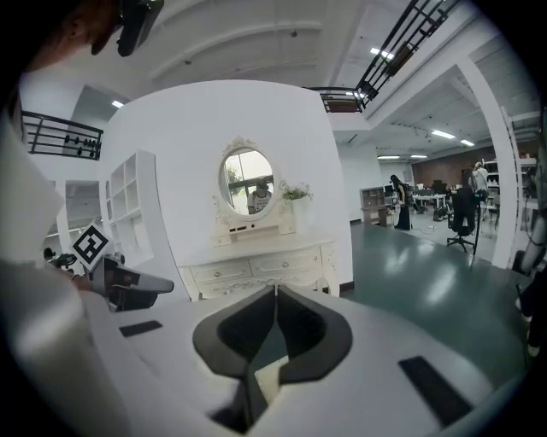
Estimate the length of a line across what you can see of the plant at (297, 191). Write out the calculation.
Physical size ~ 17.8 cm
Opposite edges: (282, 193), (310, 190)
Apparent size = sqrt((310 - 282)**2 + (193 - 190)**2) = 28 px
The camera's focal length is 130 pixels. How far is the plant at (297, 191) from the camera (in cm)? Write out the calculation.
Depth = focal length * physical size / apparent size = 130 * 17.8 / 28 = 82.6 cm
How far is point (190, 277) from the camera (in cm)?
71.4
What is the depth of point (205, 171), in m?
1.015
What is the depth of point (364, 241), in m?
2.234
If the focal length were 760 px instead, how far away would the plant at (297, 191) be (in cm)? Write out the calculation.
Depth = focal length * physical size / apparent size = 760 * 17.8 / 28 = 483.1 cm
